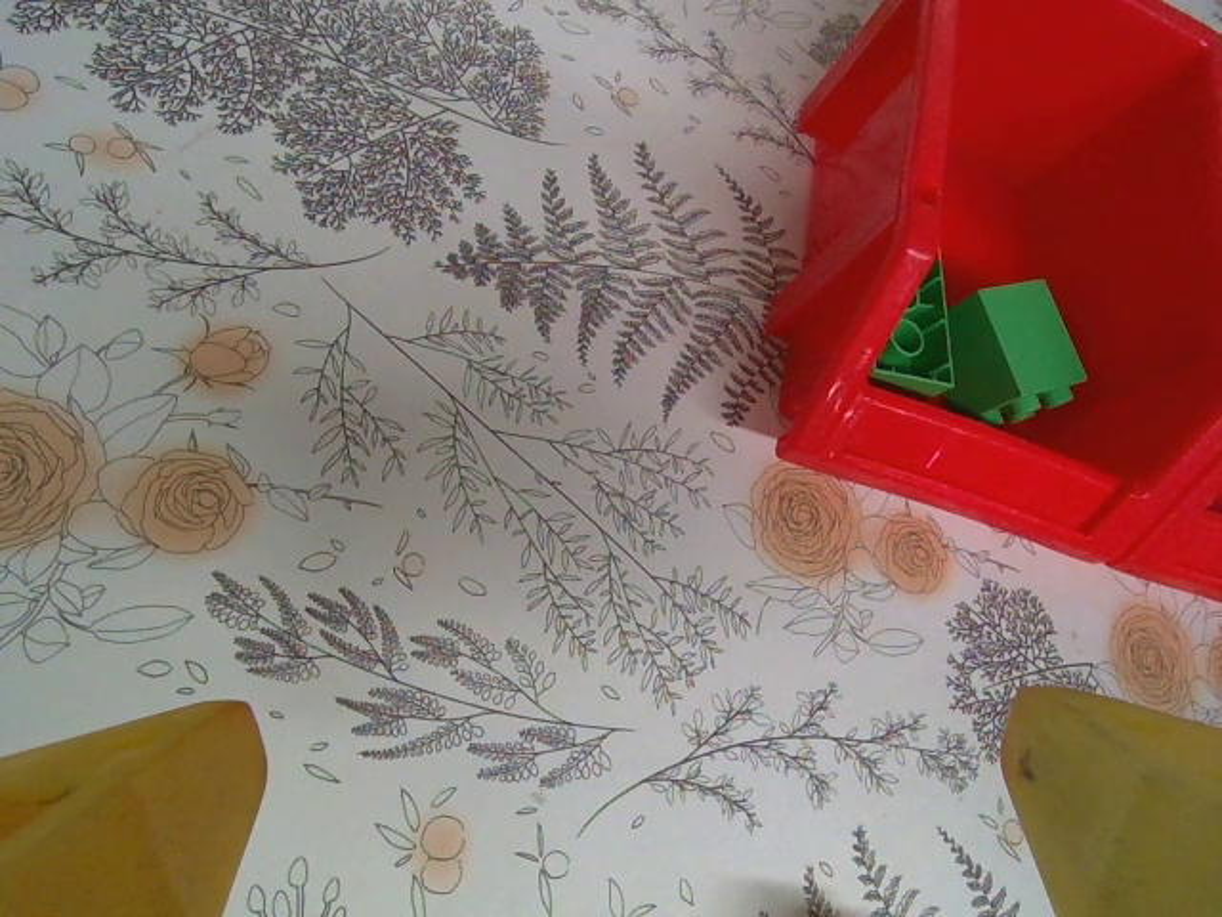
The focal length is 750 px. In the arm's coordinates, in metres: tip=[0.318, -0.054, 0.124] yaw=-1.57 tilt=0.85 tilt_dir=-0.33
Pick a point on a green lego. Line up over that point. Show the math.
Green lego: at (1016, 358)
Going straight down, the gripper lands at: (486, 728)
Offset right in the picture ≈ 0.161 m
Offset up in the picture ≈ 0.111 m
Picture right, in the arm's axes = (cos(yaw), sin(yaw)) = (cos(-1.57), sin(-1.57)) = (0.001, -1.000)
Picture up, in the arm's axes = (-sin(yaw), cos(yaw)) = (1.000, 0.001)
Move = offset right × picture right + offset up × picture up = 0.161 × (0.001, -1.000) + 0.111 × (1.000, 0.001) = (0.111, -0.161) m
Goal = tip + move = (0.318, -0.054) + (0.111, -0.161) = (0.429, -0.215) m
Distance to move = √(0.111² + (-0.161)²) = 0.196 m
Already lined up (within 0.02 m)? 0.196 ≥ 0.02, so no
